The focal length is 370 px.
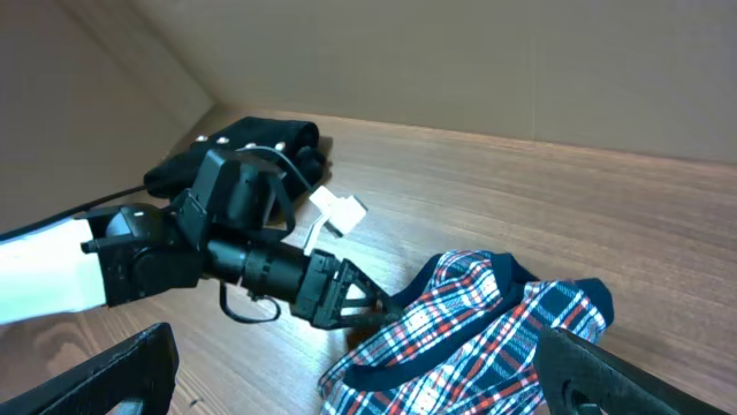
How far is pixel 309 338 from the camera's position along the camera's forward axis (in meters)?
0.481

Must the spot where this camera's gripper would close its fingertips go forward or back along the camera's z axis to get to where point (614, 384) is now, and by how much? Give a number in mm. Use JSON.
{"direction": "back", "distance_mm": 27}

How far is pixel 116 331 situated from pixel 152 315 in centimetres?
7.5

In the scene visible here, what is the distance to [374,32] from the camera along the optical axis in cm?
52.0

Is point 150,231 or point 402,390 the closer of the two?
point 150,231

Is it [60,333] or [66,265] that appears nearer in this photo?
[66,265]

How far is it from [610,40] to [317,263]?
0.363m

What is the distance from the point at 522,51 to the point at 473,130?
161 millimetres

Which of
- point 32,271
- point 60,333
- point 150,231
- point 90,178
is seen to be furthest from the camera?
point 90,178

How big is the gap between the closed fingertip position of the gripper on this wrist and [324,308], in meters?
0.245

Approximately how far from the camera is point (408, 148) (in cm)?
61.5

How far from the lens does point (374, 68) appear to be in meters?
0.578

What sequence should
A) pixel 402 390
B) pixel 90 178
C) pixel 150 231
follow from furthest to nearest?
pixel 90 178
pixel 402 390
pixel 150 231

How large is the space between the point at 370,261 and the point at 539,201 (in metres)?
0.232

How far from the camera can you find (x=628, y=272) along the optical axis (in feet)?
1.257

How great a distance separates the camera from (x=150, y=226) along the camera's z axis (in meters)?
0.307

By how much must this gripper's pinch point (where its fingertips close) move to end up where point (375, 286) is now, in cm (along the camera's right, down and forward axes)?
(1.1, 4.0, 25.6)

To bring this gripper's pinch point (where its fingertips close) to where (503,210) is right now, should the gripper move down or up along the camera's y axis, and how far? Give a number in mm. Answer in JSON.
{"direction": "up", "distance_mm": 30}

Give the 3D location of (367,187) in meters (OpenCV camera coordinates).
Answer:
(0.005, -0.031, 0.599)

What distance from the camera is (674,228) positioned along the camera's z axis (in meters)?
0.390

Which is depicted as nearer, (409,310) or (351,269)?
(351,269)

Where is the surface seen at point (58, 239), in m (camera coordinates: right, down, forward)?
(-0.223, 0.024, 0.268)

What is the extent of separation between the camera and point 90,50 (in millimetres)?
776

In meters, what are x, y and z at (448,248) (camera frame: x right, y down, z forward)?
(0.108, 0.053, 0.479)

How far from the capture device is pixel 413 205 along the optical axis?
542mm

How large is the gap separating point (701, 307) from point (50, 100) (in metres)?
1.074

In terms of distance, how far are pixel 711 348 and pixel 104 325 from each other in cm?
83.2
